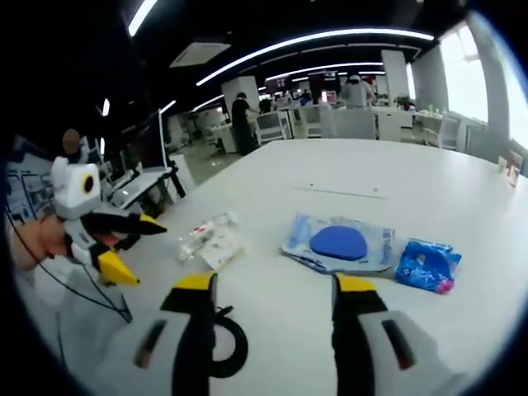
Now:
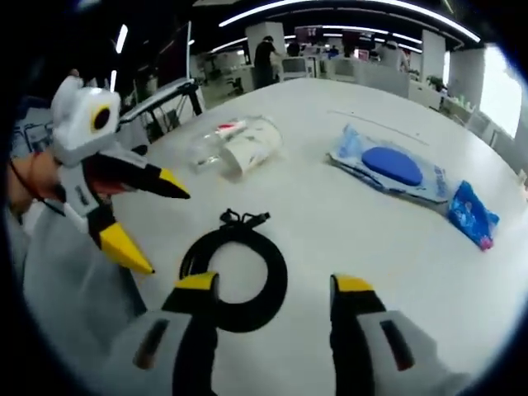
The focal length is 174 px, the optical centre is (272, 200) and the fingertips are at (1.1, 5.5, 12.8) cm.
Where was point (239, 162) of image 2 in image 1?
[210, 264]
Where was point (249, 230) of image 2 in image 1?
[221, 316]
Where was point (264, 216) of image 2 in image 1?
[229, 308]
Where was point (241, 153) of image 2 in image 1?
[210, 259]
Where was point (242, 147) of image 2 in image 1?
[210, 254]
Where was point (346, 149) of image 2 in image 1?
[296, 238]
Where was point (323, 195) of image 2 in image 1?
[275, 286]
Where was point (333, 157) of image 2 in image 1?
[284, 250]
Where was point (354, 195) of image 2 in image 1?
[299, 282]
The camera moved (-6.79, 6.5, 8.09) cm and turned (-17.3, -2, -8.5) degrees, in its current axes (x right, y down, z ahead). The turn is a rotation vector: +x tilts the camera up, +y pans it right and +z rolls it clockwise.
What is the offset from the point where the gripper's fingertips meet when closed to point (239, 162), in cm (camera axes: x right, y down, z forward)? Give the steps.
In image 1: (210, 264)
Lens distortion: too large to triangulate
Estimated depth ≈ 23.3 cm
Right of the camera ≈ -4.5 cm
Down from the camera ≈ -5.3 cm
From the fingertips = (right, down, depth) − fingertips = (-4.5, -5.3, 23.3) − (1.1, 5.5, 12.8) = (-5.6, -10.8, 10.5) cm
Would the fingertips close on that exact spot? no
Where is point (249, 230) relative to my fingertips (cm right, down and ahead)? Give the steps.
In image 1: (221, 316)
Lens distortion: too large to triangulate
Estimated depth ≈ 18.2 cm
Right of the camera = (x − centre x) × depth ÷ focal length = (249 − 272) × 18.2 ÷ 174 = -2.4 cm
Down from the camera = (y − centre y) × depth ÷ focal length = (230 − 200) × 18.2 ÷ 174 = 3.1 cm
From the fingertips = (right, down, depth) − fingertips = (-2.4, 3.1, 18.2) − (1.1, 5.5, 12.8) = (-3.5, -2.4, 5.4) cm
Would the fingertips close on that exact spot? no
